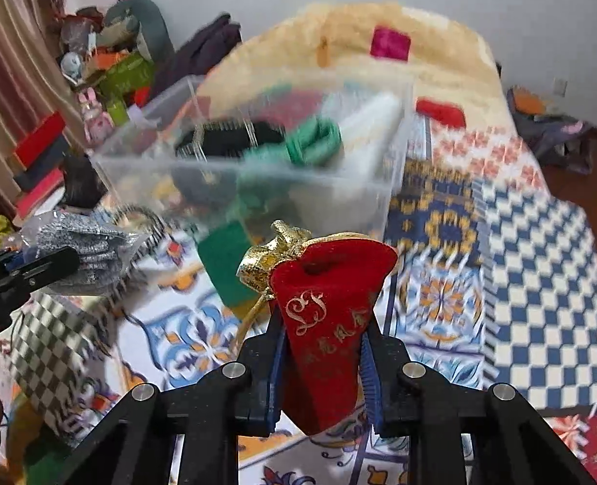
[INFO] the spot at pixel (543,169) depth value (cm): 96
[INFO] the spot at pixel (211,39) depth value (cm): 76
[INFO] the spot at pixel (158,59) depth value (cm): 139
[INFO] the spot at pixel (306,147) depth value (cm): 17
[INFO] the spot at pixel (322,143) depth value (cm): 18
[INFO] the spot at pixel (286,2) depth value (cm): 114
